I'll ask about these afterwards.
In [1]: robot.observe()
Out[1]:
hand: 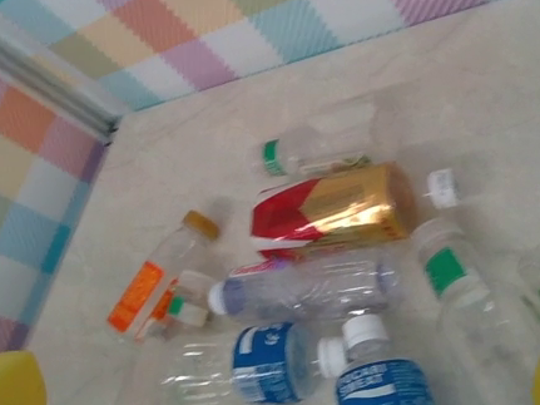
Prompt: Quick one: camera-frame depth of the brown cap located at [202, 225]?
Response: 0.549 m

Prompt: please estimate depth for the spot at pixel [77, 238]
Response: 0.772 m

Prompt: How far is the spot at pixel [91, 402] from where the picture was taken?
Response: 0.579 m

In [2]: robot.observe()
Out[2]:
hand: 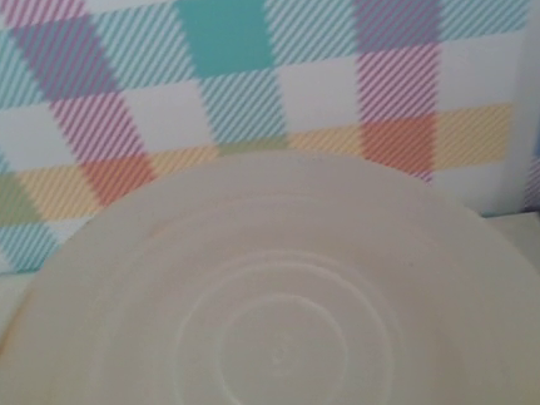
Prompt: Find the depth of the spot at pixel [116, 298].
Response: 0.074 m

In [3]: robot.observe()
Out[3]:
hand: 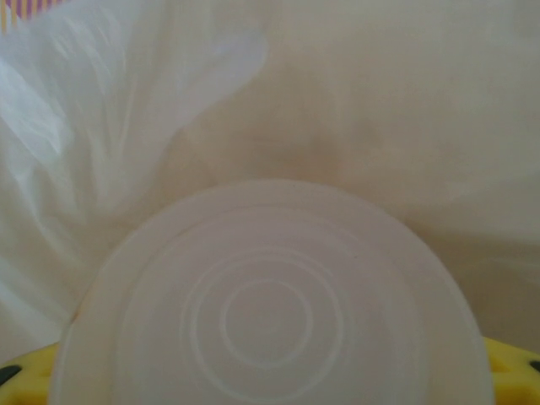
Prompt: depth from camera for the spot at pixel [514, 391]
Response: 0.057 m

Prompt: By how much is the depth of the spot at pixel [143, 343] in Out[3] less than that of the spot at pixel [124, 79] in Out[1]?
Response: 0.740 m

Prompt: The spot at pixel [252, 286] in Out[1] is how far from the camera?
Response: 0.448 m

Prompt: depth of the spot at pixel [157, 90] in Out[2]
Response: 0.546 m

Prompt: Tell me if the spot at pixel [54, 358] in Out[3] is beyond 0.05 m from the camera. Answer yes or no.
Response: yes

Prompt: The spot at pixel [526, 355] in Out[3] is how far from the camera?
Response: 0.064 m

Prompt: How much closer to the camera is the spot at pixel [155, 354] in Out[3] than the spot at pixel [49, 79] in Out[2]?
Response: 0.478 m

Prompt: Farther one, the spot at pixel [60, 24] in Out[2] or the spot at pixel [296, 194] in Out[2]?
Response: the spot at pixel [60, 24] in Out[2]

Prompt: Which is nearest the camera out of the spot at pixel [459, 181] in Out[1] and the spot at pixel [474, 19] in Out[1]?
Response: the spot at pixel [459, 181] in Out[1]

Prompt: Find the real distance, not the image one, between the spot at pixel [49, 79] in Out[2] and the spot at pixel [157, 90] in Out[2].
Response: 0.117 m

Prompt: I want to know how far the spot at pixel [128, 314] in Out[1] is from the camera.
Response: 0.512 m

